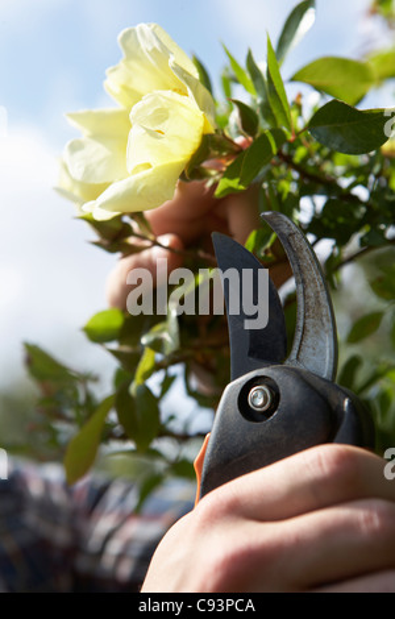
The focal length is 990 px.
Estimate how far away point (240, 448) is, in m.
0.390
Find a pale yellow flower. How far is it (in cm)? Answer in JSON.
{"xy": [138, 128], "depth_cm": 42.5}
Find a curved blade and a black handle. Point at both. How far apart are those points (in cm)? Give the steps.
Curved blade: pixel (308, 302), depth ≈ 41.7 cm
Black handle: pixel (279, 422), depth ≈ 38.4 cm
Offset in the image plane ≈ 4.9 cm
Depth offset = 41.7 − 38.4 = 3.3 cm
Total distance = √(offset in the image plane² + depth offset²) = √(4.9² + 3.3²) = 5.9 cm
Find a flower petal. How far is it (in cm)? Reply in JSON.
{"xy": [138, 191], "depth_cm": 42.1}
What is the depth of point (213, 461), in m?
0.395
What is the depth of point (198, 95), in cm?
42.9
